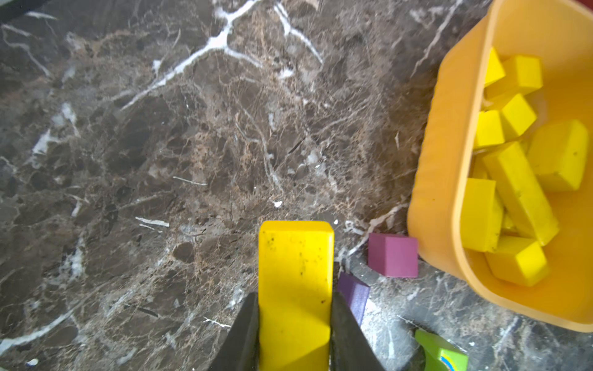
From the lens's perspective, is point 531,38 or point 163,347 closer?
point 163,347

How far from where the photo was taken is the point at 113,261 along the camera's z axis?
0.163 m

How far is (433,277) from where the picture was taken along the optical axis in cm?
20.6

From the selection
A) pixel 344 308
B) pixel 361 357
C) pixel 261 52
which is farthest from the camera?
pixel 261 52

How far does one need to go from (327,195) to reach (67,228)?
212 mm

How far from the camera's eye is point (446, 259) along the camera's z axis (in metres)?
0.148

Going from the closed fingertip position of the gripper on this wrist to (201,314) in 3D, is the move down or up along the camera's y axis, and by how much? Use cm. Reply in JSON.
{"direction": "down", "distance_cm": 4.8}

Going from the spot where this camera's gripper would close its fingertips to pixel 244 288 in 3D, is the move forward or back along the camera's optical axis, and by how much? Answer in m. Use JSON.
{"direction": "forward", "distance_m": 0.080}

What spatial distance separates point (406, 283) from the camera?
0.201 meters

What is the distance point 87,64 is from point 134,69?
0.035m

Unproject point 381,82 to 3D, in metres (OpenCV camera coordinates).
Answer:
(0.091, -0.099, 0.216)

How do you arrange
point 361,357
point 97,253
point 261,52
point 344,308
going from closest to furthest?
point 361,357 → point 344,308 → point 97,253 → point 261,52

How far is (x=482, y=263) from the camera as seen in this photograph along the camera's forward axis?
21.3cm

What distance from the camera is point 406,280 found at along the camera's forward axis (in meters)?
0.201

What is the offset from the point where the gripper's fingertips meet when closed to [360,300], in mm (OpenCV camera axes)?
(52, 34, 67)

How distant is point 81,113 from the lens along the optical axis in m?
0.169

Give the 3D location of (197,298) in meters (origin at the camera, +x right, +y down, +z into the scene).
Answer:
(-0.079, 0.087, 0.170)

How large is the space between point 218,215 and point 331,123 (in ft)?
0.431

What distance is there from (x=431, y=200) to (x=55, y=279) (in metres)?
0.297

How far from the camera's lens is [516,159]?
193 millimetres

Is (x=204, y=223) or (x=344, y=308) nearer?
(x=344, y=308)

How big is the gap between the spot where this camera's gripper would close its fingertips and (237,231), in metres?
0.098

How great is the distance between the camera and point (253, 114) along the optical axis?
191 millimetres

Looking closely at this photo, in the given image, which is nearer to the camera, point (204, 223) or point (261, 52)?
point (204, 223)

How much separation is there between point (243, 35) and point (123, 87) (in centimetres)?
11.4

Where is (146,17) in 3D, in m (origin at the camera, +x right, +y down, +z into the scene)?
(-0.130, -0.139, 0.184)

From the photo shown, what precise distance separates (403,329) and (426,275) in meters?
0.053
